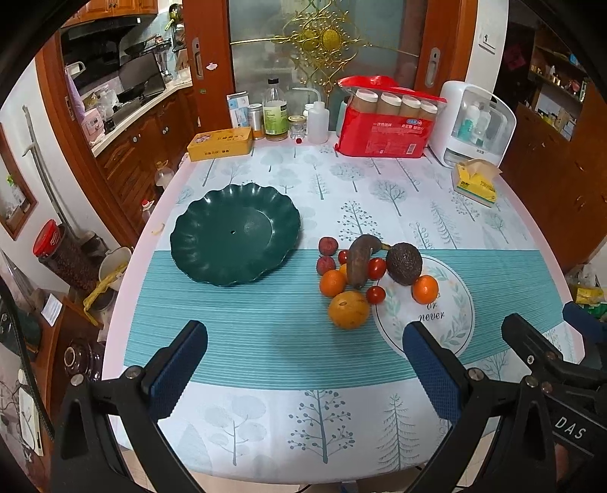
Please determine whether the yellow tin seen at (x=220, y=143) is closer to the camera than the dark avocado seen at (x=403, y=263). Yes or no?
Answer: No
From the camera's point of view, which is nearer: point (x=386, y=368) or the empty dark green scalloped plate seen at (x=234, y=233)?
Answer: Point (x=386, y=368)
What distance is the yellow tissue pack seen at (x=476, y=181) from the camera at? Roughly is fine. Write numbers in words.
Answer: Forty-eight centimetres
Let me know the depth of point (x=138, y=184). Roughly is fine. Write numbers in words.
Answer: One hundred twenty-one centimetres
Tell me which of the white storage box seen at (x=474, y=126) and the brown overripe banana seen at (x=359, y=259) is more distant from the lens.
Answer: The white storage box
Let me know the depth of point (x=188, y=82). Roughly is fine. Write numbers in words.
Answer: One hundred forty-seven centimetres
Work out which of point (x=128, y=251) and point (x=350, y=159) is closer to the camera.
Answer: Point (x=350, y=159)
